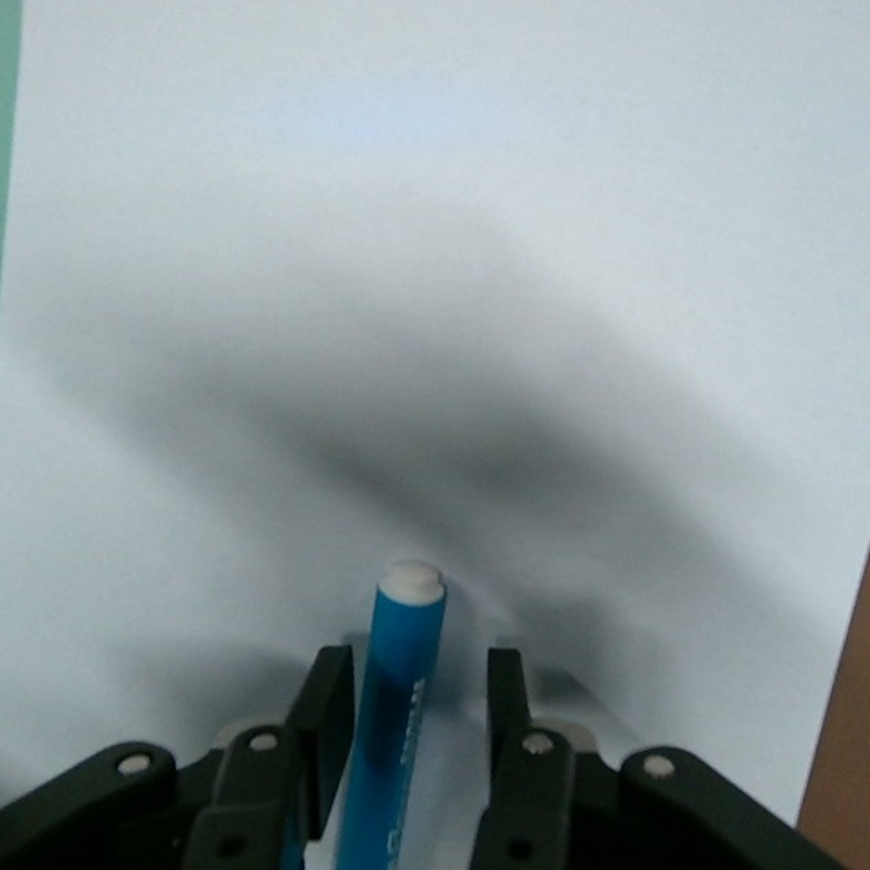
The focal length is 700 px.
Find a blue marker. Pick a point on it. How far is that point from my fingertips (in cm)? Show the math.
Where the fingertips would meet: pixel (423, 693), depth ≈ 16.4 cm
Blue marker: pixel (412, 593), depth ≈ 15.7 cm
Forward = object depth − fingertip depth = 15.7 − 16.4 = -0.7 cm
Right of the fingertips ≈ -0.2 cm
Down from the fingertips ≈ -2.5 cm
Straight-line distance = √(forward² + right² + down²) = √((-0.7)² + (-0.2)² + (-2.5)²) = 2.6 cm
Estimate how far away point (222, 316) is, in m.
0.160
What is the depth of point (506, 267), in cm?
15.8
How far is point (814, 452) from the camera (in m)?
0.163
